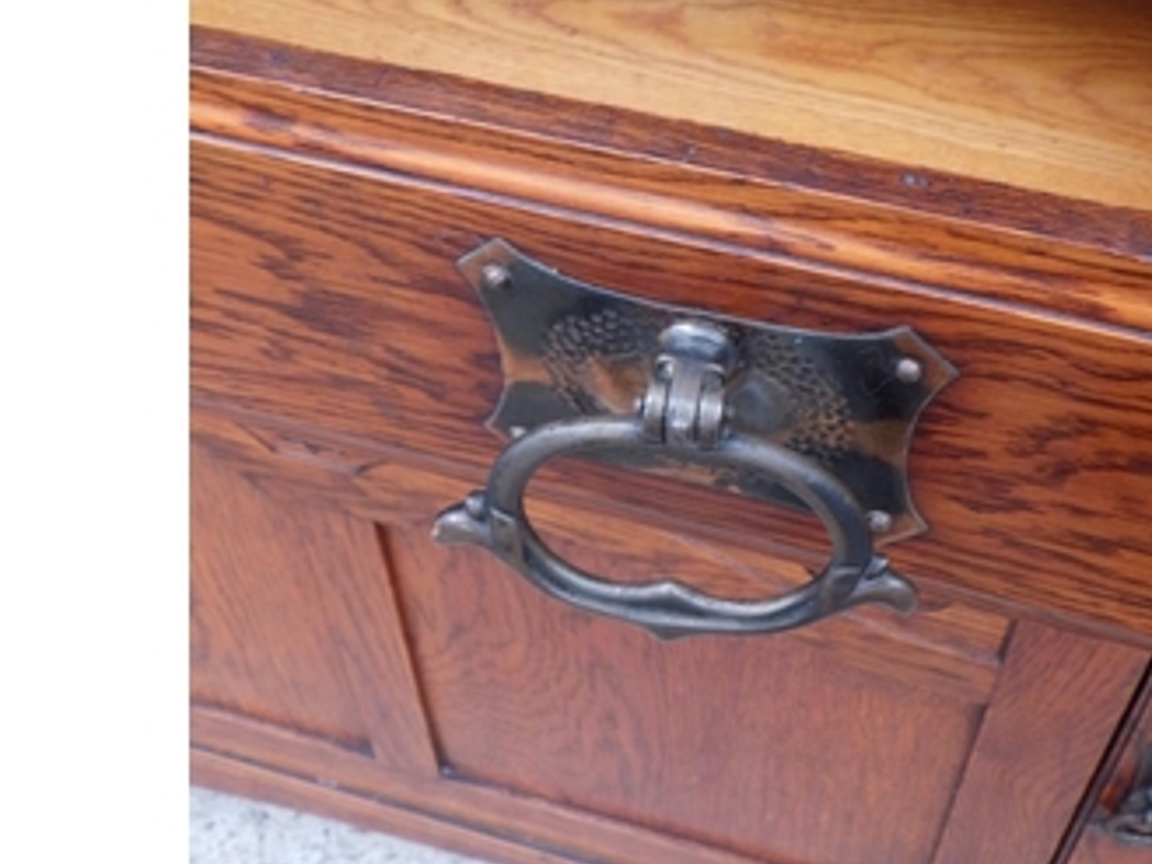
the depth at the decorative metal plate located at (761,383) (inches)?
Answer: It's about 23.7 in away.
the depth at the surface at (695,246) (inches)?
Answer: It's about 23.0 in away.
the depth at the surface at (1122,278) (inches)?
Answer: It's about 22.3 in away.
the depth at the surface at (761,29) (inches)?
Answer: It's about 25.3 in away.
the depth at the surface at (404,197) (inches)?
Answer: It's about 23.6 in away.
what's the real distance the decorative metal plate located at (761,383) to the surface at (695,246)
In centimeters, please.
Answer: Somewhere around 4.2 cm.
